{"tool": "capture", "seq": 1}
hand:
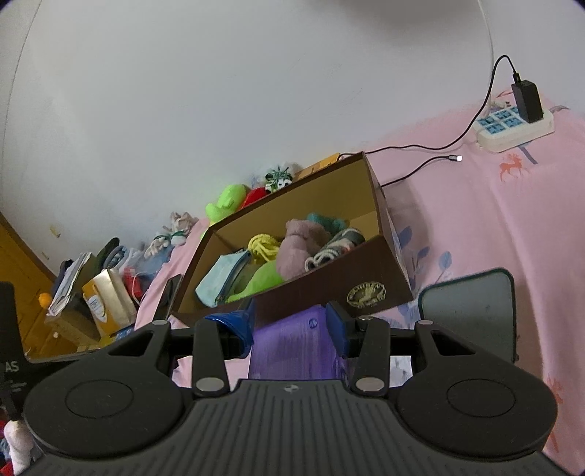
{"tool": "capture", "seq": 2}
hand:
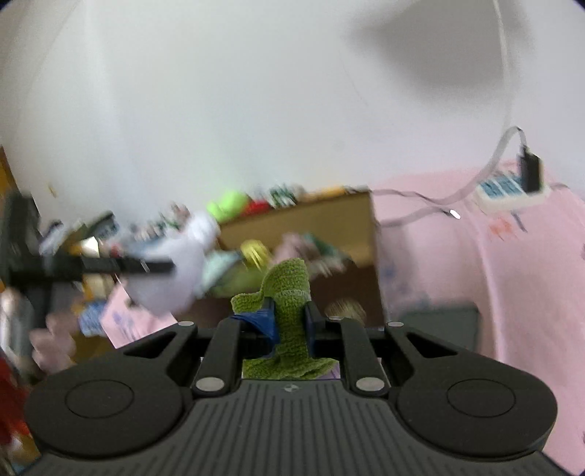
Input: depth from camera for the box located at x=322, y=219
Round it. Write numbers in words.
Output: Forty-eight centimetres.
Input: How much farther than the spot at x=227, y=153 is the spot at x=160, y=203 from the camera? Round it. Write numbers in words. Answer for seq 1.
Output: Eighteen centimetres.
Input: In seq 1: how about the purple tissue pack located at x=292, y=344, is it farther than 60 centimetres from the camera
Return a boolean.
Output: False
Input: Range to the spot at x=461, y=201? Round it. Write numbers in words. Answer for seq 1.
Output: Thirty-five centimetres.
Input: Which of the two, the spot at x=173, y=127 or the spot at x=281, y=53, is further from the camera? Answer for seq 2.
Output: The spot at x=173, y=127.
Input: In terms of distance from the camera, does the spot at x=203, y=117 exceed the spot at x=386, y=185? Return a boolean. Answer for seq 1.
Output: True
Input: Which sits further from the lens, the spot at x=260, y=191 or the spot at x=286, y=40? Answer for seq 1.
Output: The spot at x=260, y=191.
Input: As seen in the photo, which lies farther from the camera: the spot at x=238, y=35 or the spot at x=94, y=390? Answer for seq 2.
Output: The spot at x=238, y=35.
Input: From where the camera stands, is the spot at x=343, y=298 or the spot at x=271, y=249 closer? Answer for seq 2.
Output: The spot at x=343, y=298.
